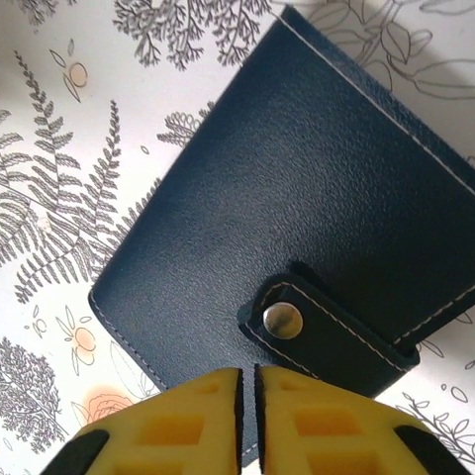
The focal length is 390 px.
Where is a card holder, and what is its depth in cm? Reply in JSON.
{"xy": [313, 200], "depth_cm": 8.9}
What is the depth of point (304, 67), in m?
0.083
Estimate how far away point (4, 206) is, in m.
0.155
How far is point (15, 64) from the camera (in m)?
0.133
